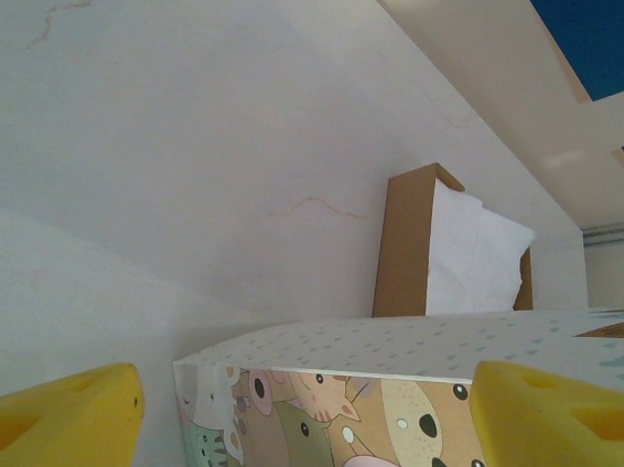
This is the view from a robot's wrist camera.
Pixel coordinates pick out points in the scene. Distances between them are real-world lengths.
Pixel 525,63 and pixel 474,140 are 0.116 m apart.
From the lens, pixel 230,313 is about 0.300 m away.
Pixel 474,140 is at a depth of 0.617 m.
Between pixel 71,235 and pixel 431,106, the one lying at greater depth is pixel 431,106.
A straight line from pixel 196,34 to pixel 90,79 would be 0.096 m long.
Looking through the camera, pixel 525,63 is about 0.575 m away.
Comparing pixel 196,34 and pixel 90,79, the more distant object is pixel 196,34.
